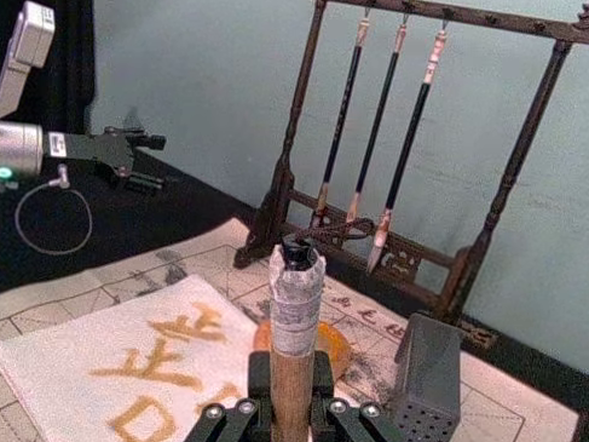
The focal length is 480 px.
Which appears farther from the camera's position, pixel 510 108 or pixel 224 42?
pixel 224 42

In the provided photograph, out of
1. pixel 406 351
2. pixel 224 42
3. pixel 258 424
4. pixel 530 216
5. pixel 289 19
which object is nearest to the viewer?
pixel 258 424

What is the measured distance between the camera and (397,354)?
49.2cm

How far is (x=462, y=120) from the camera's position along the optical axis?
0.59m

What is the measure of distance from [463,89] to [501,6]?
9.5 centimetres

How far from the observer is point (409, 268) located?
541 millimetres

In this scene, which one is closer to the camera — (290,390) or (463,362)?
(290,390)

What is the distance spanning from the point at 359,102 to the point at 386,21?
4.27 inches

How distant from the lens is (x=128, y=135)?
0.57 m

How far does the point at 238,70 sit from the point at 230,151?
13.9cm

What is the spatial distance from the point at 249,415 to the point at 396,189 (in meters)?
0.41

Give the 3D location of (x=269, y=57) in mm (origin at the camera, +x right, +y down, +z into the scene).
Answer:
(-40, -256, 740)

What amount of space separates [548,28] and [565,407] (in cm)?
36.4

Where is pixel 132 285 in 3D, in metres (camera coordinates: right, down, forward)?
(-0.184, 0.073, 0.530)

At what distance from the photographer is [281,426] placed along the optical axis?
14.6 cm

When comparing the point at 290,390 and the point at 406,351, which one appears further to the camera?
the point at 406,351

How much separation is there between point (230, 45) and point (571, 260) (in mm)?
582

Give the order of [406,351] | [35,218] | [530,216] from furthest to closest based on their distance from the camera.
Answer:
[35,218]
[530,216]
[406,351]

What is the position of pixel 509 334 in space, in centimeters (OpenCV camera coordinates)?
(26.7, 14.1, 60.7)

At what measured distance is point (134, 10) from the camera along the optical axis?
90.4 cm

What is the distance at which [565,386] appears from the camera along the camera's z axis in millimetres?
530

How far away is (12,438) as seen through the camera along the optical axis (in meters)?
0.33

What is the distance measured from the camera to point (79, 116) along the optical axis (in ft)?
3.44
